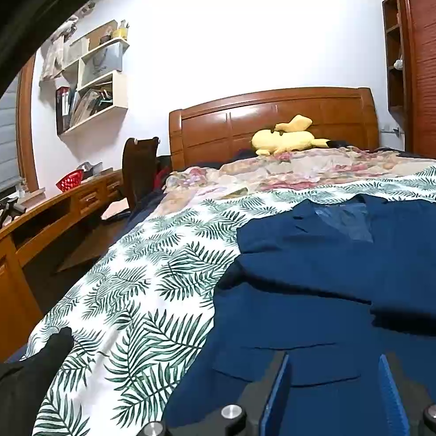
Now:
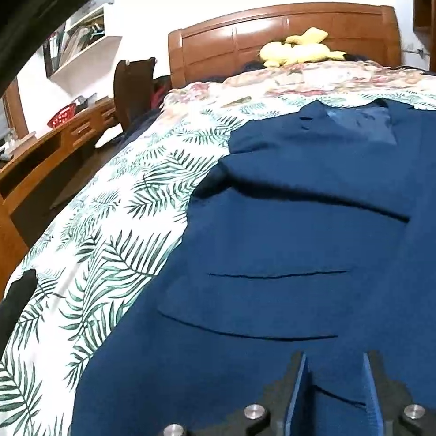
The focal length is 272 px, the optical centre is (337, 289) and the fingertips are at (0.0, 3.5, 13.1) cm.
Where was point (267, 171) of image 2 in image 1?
[273, 271]
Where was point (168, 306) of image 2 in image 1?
[220, 367]
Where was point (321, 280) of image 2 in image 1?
[321, 349]
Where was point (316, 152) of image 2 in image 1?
[309, 252]
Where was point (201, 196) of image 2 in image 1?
[222, 288]
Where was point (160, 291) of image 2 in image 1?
[211, 358]
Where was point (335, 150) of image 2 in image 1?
[324, 250]
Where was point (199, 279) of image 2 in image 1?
[237, 351]
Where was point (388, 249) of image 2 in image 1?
[367, 328]
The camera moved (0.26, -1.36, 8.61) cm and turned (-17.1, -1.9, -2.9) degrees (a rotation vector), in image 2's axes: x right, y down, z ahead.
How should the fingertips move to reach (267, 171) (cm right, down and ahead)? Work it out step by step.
Match in image 1: (273, 271)
Lens distortion: too large to triangulate
Depth by eye ~ 24.0 cm
Right of the camera ~ -6.8 cm
Down from the camera ~ -11.5 cm
From the fingertips = (right, down, depth) - fingertips = (-6.8, -11.5, 24.0) - (0.0, 3.5, 13.1) = (-6.8, -15.0, 10.9) cm
Would closing now pinch that exact spot? no
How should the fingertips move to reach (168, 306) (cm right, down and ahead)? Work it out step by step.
Match in image 1: (220, 367)
Lens distortion: too large to triangulate
Depth by eye ~ 13.6 cm
Right of the camera ~ -9.8 cm
Down from the camera ~ 1.0 cm
From the fingertips = (right, down, depth) - fingertips = (-9.8, 1.0, 13.6) - (0.0, 3.5, 13.1) = (-9.8, -2.5, 0.5) cm
Would closing now pinch that exact spot? no
